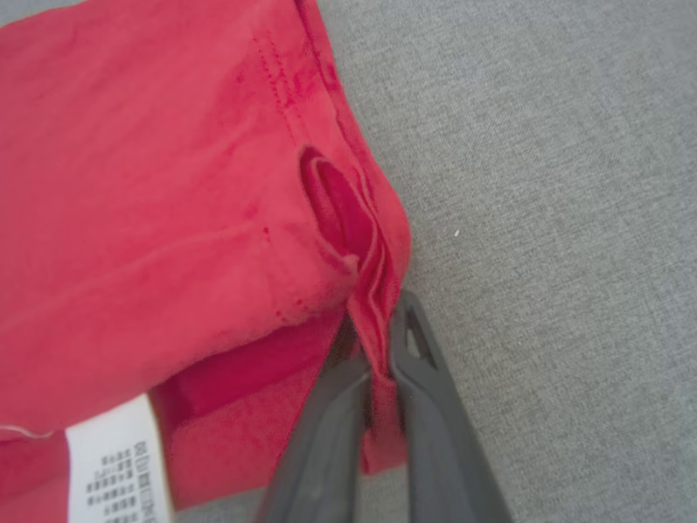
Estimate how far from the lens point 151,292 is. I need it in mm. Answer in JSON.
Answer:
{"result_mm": 145}
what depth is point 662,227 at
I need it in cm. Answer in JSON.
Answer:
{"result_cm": 12.8}
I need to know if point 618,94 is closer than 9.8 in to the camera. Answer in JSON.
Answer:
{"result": true}
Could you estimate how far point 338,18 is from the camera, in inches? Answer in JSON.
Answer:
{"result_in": 7.2}
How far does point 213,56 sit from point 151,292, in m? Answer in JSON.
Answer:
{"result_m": 0.101}
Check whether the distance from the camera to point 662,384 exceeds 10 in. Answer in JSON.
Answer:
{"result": false}
